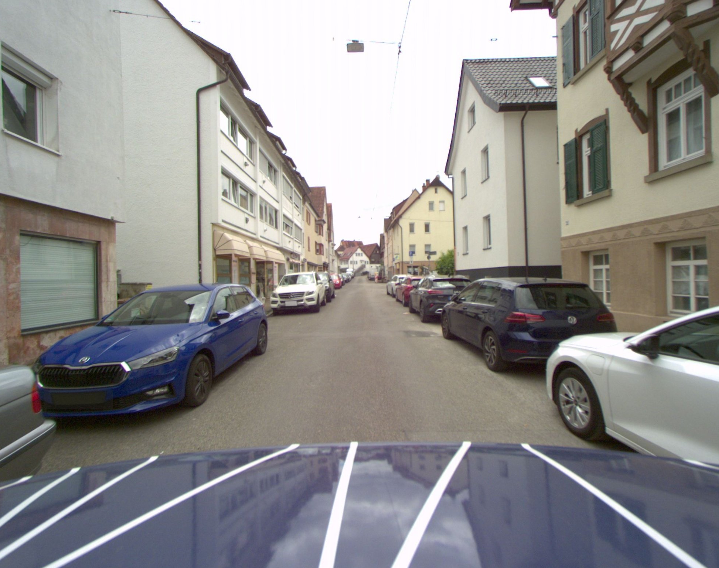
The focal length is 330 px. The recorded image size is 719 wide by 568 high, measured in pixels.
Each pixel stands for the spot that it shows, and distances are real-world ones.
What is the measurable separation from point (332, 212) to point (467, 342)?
203ft

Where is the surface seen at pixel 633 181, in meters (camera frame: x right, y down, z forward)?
(5.63, -2.10, 6.89)

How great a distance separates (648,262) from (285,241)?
20.1m

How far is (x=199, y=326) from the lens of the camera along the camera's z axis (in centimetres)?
440

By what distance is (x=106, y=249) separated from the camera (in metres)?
7.47

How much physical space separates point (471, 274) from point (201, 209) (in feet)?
41.0

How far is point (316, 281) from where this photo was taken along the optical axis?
48.3 ft

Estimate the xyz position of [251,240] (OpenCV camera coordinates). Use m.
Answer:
(-5.56, -2.24, 16.98)

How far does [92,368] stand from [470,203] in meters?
16.4

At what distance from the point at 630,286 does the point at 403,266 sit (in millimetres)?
39164

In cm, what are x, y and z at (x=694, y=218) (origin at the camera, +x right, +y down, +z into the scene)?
(568, -112, 572)

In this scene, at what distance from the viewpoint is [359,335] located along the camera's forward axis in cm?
887

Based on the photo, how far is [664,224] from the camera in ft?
20.5

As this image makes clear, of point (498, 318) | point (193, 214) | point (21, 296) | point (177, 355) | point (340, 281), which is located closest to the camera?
point (177, 355)

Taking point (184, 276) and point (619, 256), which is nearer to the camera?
point (619, 256)

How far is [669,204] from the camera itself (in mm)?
6150

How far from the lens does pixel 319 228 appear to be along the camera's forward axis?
49749 mm

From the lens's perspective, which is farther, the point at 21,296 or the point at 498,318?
the point at 21,296

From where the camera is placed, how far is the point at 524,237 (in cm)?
1245

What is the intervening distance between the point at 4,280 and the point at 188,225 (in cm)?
751

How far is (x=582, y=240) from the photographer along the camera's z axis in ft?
28.0

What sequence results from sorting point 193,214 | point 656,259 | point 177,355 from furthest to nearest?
point 193,214, point 656,259, point 177,355

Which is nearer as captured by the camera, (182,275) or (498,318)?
(498,318)
